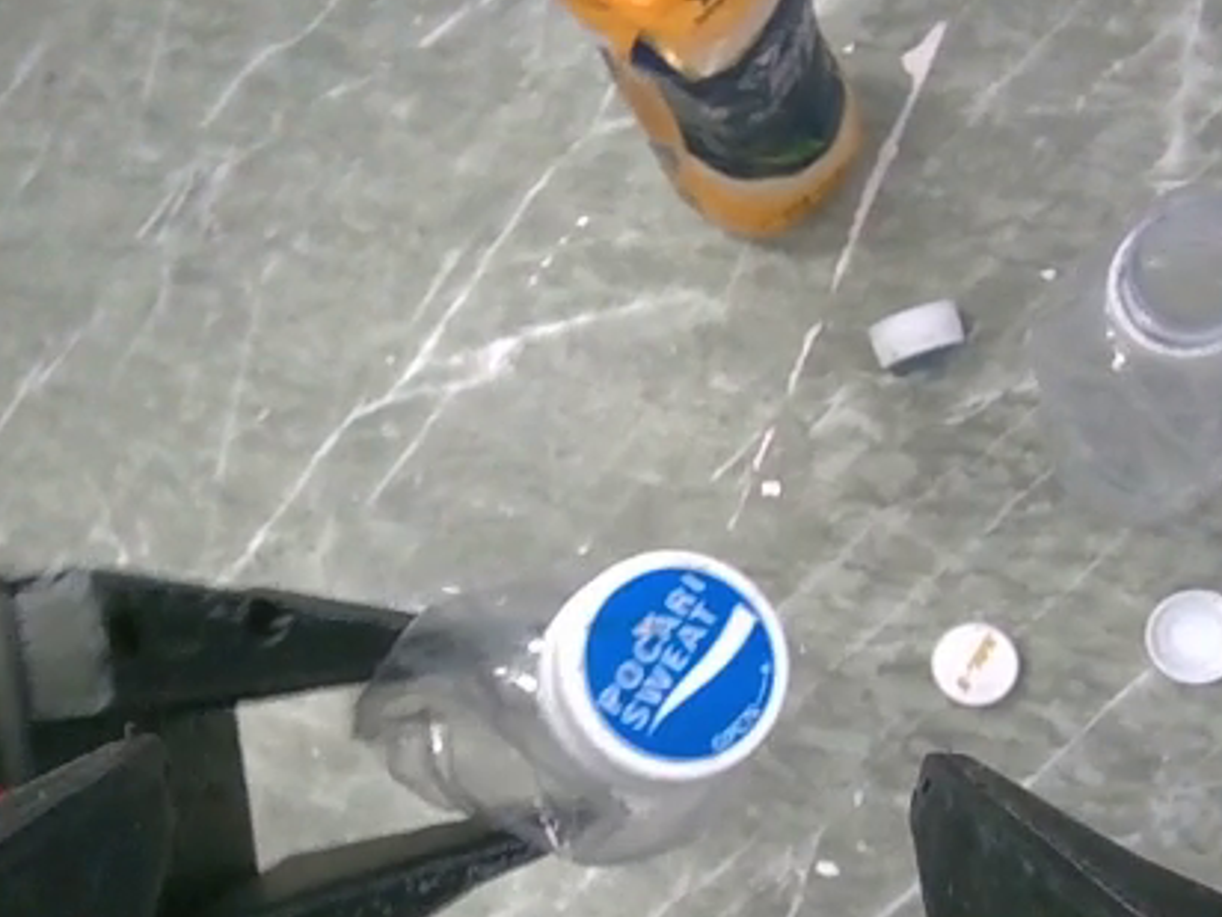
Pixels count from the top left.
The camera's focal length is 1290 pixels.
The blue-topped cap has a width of 3.1 centimetres.
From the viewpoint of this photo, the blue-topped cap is 16.0 centimetres away.
